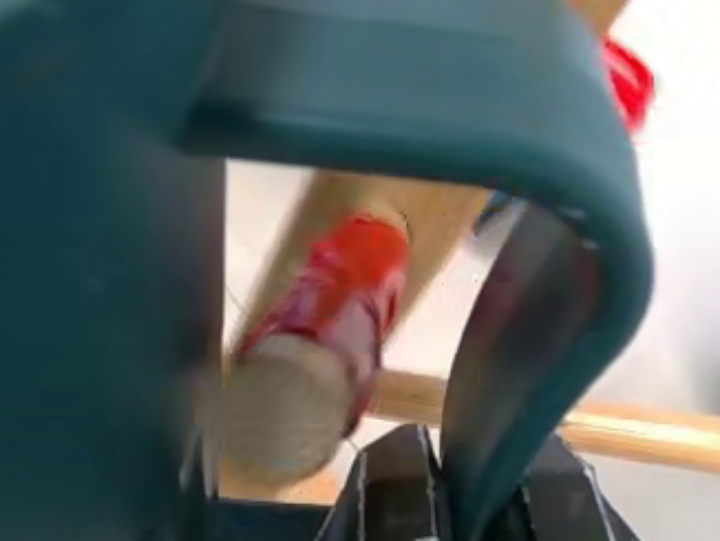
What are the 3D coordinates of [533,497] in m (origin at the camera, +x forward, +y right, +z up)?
(0.073, 0.015, -0.019)

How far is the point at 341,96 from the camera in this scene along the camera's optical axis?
2.28 inches

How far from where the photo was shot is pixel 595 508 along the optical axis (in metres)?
0.073

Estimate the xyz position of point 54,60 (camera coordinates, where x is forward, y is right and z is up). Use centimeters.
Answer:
(5.1, -1.7, 1.2)

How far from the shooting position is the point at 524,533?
0.231 feet

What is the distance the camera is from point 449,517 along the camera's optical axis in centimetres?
7.3

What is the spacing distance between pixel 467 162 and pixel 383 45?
1.1cm

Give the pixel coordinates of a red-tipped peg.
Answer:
(323, 325)

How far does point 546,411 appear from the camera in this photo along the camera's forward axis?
6.7 centimetres

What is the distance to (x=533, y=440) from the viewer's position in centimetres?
6.9

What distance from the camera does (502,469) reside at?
72 mm

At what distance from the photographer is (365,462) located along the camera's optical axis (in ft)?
0.259
